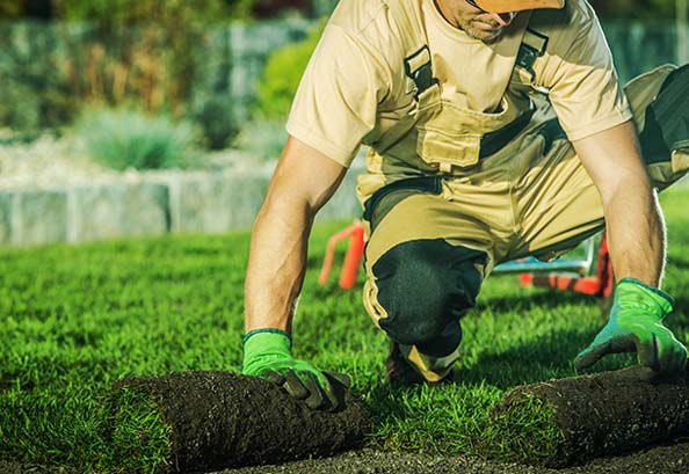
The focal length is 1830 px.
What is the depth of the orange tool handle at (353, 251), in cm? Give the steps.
Endpoints: (359, 222), (347, 290)
Physical size ≈ 34.7 cm
Apparent size = √((359 − 347)² + (290 − 222)²) = 69 px
Depth = focal length × physical size ÷ apparent size = 1830 × 34.7 ÷ 69 = 920.3 cm
